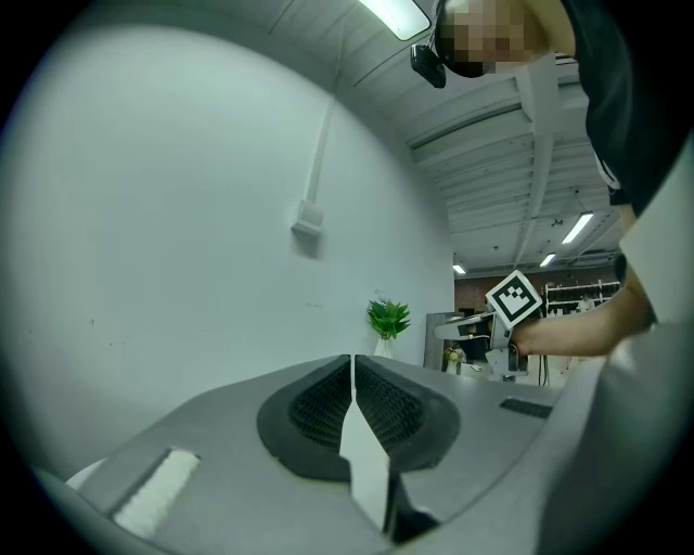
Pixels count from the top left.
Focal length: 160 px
The surface at (376, 328) to the surface at (402, 356), how far, in centimeters? Round it. Digits only.

47

Could you check if the surface at (256, 193) is closer to the camera than 63 cm? (yes/no)

Yes.

What's the distance from my viewpoint to the surface at (446, 308), in centimeters? Round it. Digits only.

152

the surface at (334, 334) further than 30 cm from cam
(yes/no)

Yes.

What distance is the surface at (466, 182) from the camera at, in centimeters? Round it. Digits only.

163

What's the depth to the surface at (402, 356), in centimeters? Round it. Digits only.

86

Seen from the camera, which is farther off, the surface at (376, 328) or the surface at (253, 176)?

surface at (376, 328)

What's the distance between the surface at (256, 193) and the surface at (253, 176), in centimeters? Round it. Digits only.

6

